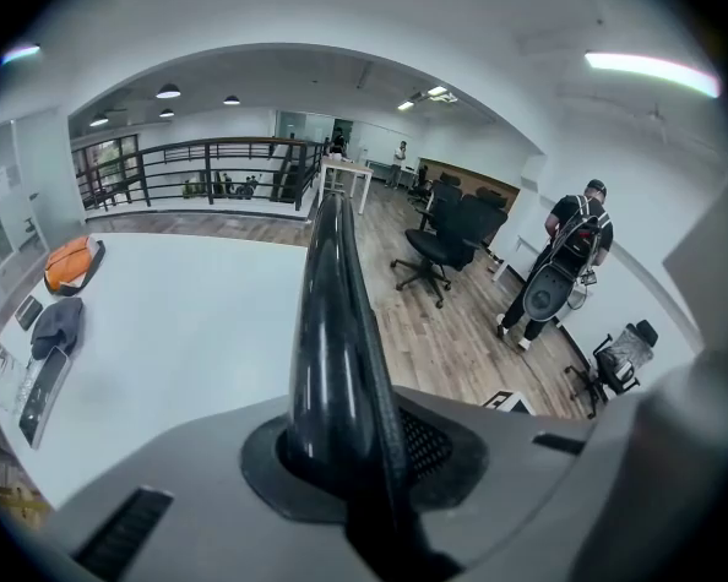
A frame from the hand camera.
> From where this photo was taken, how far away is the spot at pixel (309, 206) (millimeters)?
2656 millimeters.
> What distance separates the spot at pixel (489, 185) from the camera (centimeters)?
334.6 centimeters.
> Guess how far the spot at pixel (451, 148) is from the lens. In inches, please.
173.2 inches.
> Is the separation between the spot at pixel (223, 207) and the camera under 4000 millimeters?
Yes.
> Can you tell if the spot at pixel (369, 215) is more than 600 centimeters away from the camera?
No.
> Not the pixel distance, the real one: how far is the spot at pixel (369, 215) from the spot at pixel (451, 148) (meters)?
3.952 meters.
